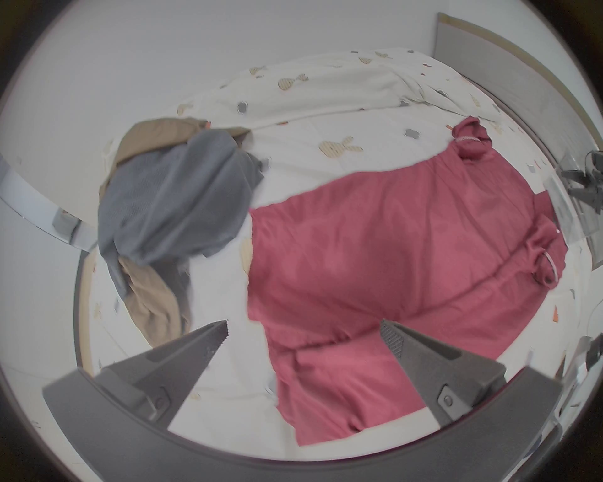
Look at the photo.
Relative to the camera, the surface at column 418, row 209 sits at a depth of 188 millimetres.
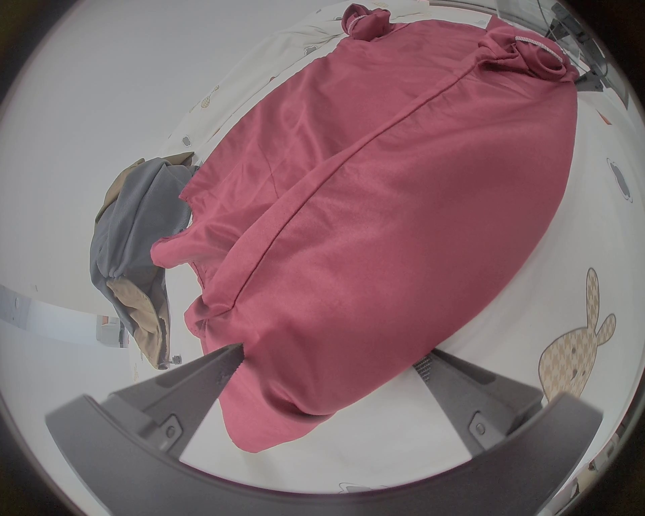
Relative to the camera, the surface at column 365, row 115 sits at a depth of 119 millimetres.
